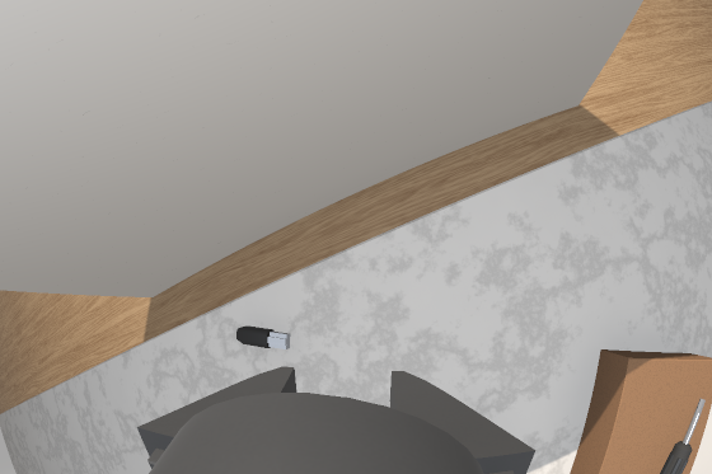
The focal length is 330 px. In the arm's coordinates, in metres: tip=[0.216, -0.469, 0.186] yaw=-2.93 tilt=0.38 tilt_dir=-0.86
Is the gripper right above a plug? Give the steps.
Plug: at (263, 337)
Going straight down, the gripper lands at: (386, 343)
Error right in the picture ≈ -0.091 m
Error up in the picture ≈ 0.001 m
Picture right, in the arm's axes = (cos(yaw), sin(yaw)) = (cos(-2.93), sin(-2.93)) = (-0.978, -0.210)
Picture up, in the arm's axes = (-sin(yaw), cos(yaw)) = (0.210, -0.978)
Move = error right × picture right + error up × picture up = -0.091 × (-0.978, -0.210) + 0.001 × (0.210, -0.978) = (0.089, 0.018) m
New position = tip + move = (0.216, -0.469) + (0.089, 0.018) = (0.305, -0.451) m
Distance to move = √(0.089² + 0.018²) = 0.091 m
Lined up (within 0.02 m)? 0.091 ≥ 0.02, so no
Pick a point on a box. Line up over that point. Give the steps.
Box: at (637, 430)
Going straight down, the gripper lands at: (386, 343)
Error right in the picture ≈ 0.180 m
Error up in the picture ≈ -0.058 m
Picture right, in the arm's axes = (cos(yaw), sin(yaw)) = (cos(-2.93), sin(-2.93)) = (-0.978, -0.210)
Picture up, in the arm's axes = (-sin(yaw), cos(yaw)) = (0.210, -0.978)
Move = error right × picture right + error up × picture up = 0.180 × (-0.978, -0.210) + (-0.058) × (0.210, -0.978) = (-0.188, 0.019) m
New position = tip + move = (0.216, -0.469) + (-0.188, 0.019) = (0.028, -0.450) m
Distance to move = √((-0.188)² + 0.019²) = 0.189 m
Lined up before the move (within 0.02 m)? 0.189 ≥ 0.02, so no
